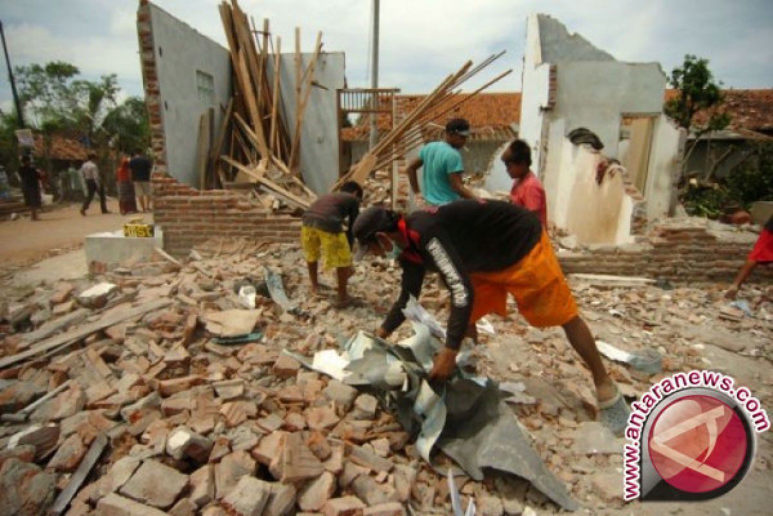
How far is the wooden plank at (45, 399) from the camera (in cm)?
274.8
